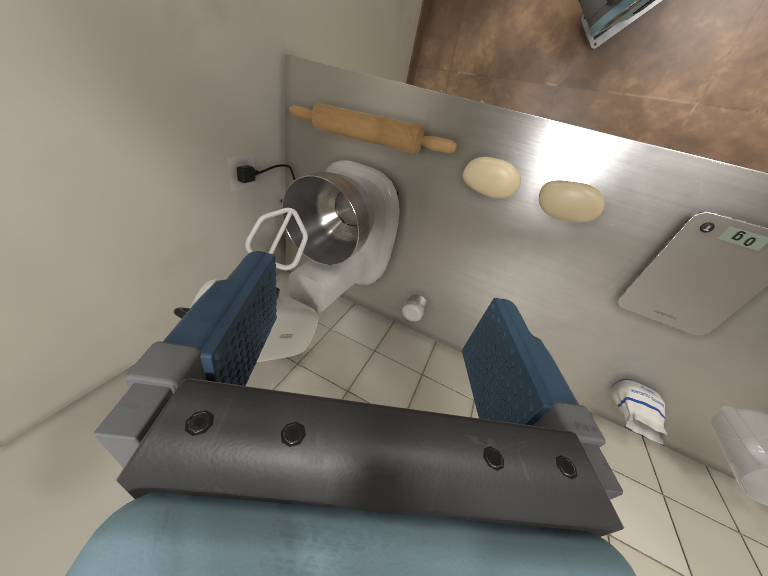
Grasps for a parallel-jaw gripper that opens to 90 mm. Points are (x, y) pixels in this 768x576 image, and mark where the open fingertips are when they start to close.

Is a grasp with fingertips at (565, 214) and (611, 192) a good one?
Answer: No

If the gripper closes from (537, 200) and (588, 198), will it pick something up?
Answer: No

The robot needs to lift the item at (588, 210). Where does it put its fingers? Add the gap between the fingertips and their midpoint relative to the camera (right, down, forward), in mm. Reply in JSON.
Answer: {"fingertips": [[561, 222], [577, 176]], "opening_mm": 90, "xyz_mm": [372, -176, 564]}

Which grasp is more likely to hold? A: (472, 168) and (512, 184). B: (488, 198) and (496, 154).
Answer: B

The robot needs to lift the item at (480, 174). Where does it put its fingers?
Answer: [[483, 197], [501, 154]]

